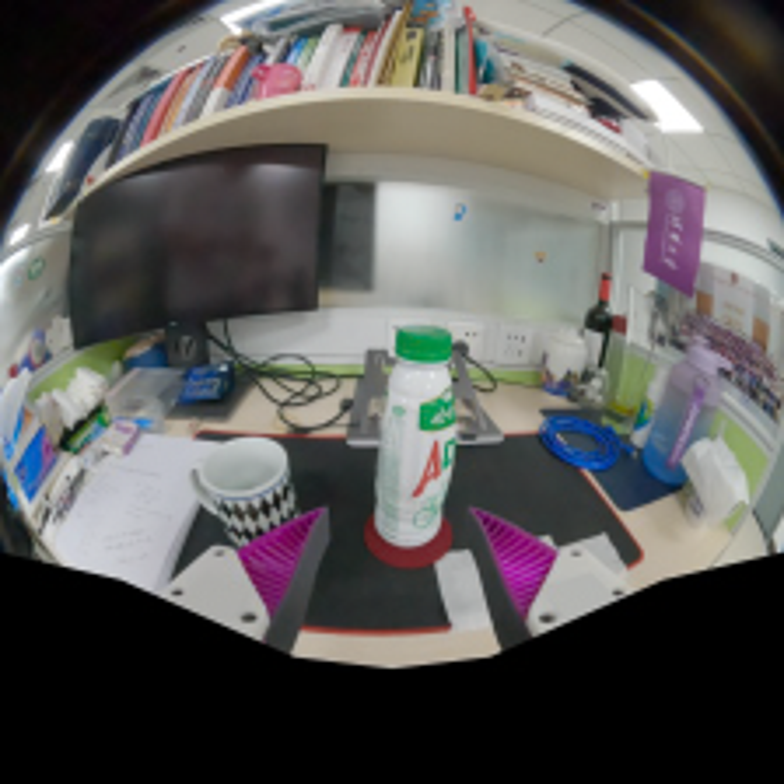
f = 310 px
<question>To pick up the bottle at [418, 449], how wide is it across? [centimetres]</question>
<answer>Roughly 6 centimetres.</answer>
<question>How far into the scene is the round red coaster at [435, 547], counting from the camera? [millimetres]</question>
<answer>Roughly 290 millimetres.</answer>
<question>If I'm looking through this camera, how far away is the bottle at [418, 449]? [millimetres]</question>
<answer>Roughly 230 millimetres.</answer>
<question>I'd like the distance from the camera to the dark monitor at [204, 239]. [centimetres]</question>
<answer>Roughly 45 centimetres.</answer>
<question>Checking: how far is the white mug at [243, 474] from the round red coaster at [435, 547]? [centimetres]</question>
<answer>Roughly 21 centimetres.</answer>
